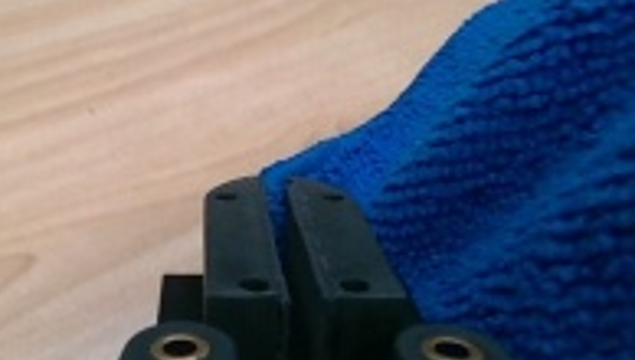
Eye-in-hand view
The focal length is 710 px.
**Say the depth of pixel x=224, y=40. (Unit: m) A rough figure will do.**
About 0.25 m.

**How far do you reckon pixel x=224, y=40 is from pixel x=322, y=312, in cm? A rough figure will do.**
About 19 cm.

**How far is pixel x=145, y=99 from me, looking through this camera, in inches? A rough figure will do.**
About 9 in.

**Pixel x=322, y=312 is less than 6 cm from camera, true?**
No.

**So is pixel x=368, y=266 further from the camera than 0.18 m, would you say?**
No.

